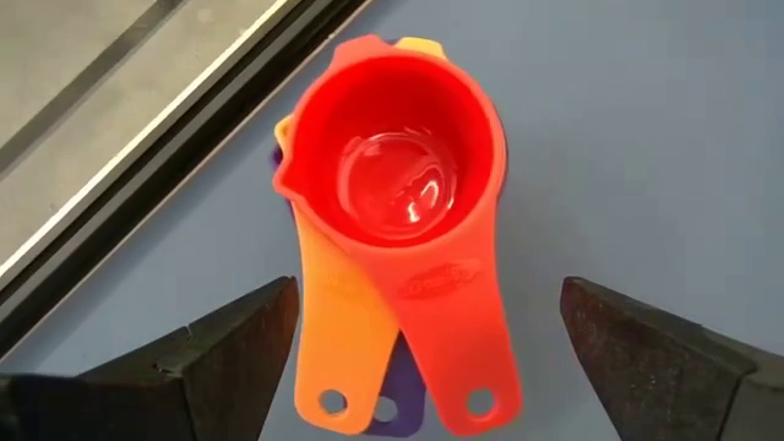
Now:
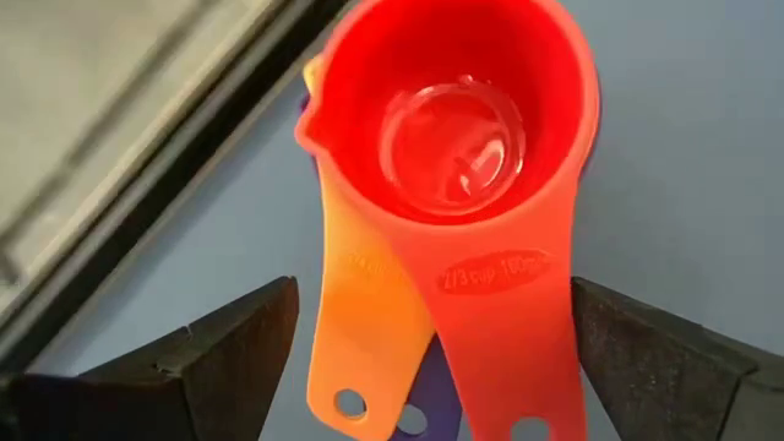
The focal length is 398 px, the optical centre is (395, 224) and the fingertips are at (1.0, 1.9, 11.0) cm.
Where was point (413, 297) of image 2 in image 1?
[379, 305]
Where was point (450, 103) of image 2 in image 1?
[393, 147]
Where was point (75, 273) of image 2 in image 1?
[47, 276]
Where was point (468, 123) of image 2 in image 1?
[409, 162]
